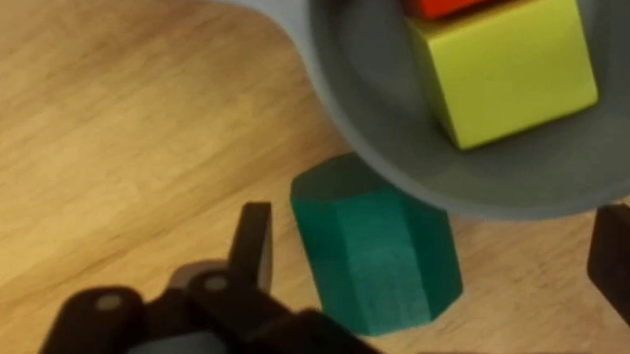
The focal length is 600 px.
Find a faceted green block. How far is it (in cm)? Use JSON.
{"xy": [376, 233], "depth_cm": 14.2}
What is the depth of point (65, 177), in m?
0.173
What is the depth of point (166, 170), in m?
0.173
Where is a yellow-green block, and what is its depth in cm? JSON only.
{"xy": [502, 57], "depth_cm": 13.5}
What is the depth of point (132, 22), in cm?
16.3
